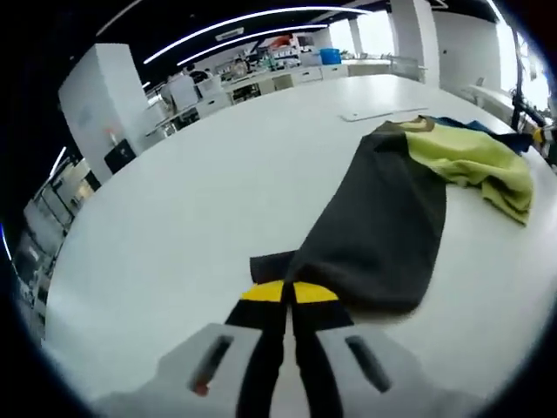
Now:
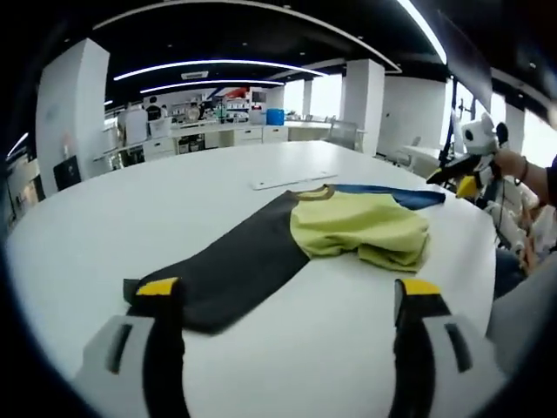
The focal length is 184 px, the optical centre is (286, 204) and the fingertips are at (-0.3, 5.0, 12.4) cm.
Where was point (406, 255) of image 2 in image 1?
[521, 198]
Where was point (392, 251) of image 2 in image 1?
[511, 190]
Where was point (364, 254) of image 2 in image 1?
[488, 192]
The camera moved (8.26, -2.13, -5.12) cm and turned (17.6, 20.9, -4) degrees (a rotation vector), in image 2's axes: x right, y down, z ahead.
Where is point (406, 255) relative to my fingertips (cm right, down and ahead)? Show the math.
Same point in image 1: (521, 198)
Lens distortion: too large to triangulate
Depth by eye ≈ 23.7 cm
Right of the camera ≈ 19.0 cm
Down from the camera ≈ 8.1 cm
Offset = (right, down, depth) - fingertips = (19.0, 8.1, 23.7) - (-0.3, 5.0, 12.4) = (19.3, 3.1, 11.3) cm
Between the fingers? no
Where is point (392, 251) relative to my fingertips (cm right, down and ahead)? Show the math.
Same point in image 1: (511, 190)
Lens distortion: too large to triangulate
Depth by eye ≈ 25.3 cm
Right of the camera ≈ 17.1 cm
Down from the camera ≈ 7.5 cm
Offset = (right, down, depth) - fingertips = (17.1, 7.5, 25.3) - (-0.3, 5.0, 12.4) = (17.4, 2.5, 12.9) cm
Between the fingers? no
